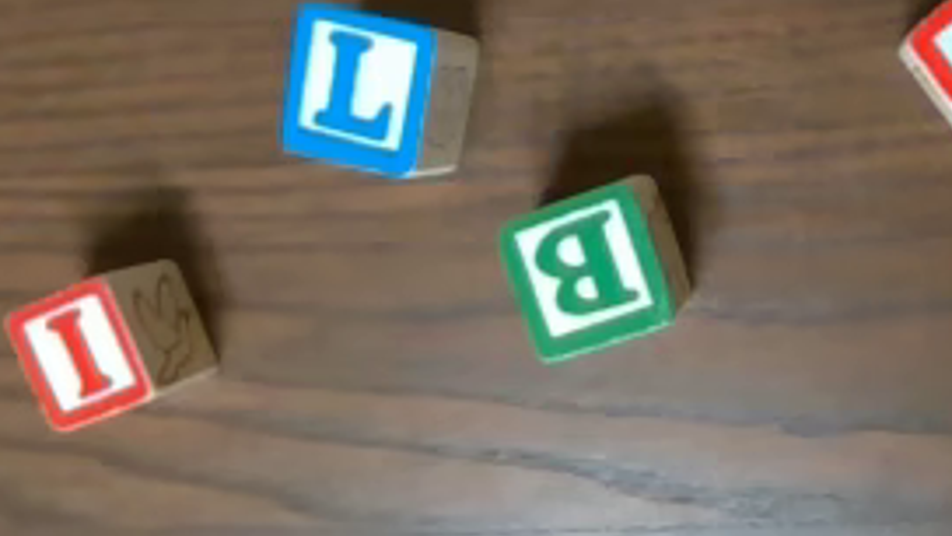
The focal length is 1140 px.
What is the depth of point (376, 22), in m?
0.225
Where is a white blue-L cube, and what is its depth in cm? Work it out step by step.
Position in the image: (383, 71)
Endpoints: (362, 171), (391, 23)
Apparent span = √((391 - 362)² + (171 - 23)²) = 151 px
Actual span ≈ 3.0 cm
Depth = focal length · actual span / apparent span = 1140 · 3.0 / 151 = 22.6 cm
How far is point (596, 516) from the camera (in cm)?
27.5
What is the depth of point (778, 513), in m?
0.265
